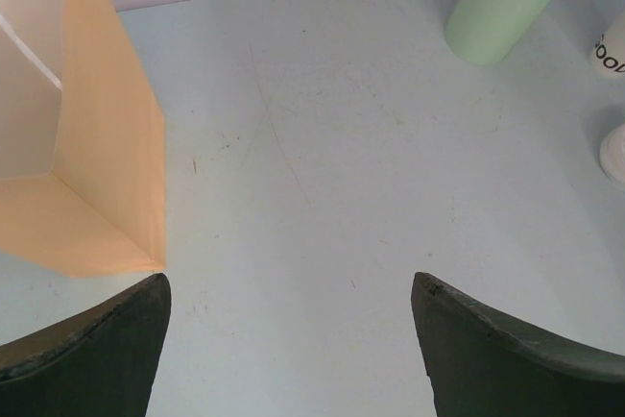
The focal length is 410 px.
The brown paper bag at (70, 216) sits 22.3 centimeters from the gripper's fingertips.
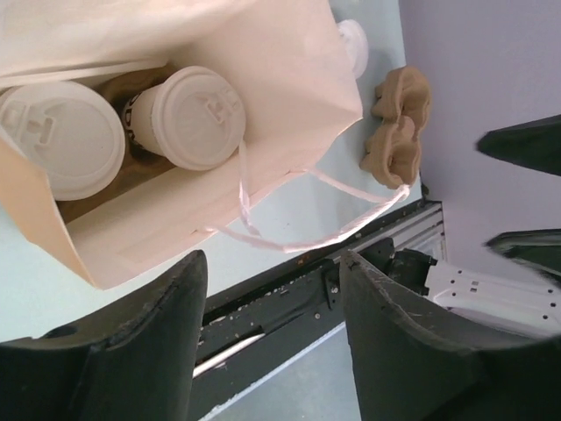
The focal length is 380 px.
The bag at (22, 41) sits 17.3 centimeters from the gripper's fingertips.
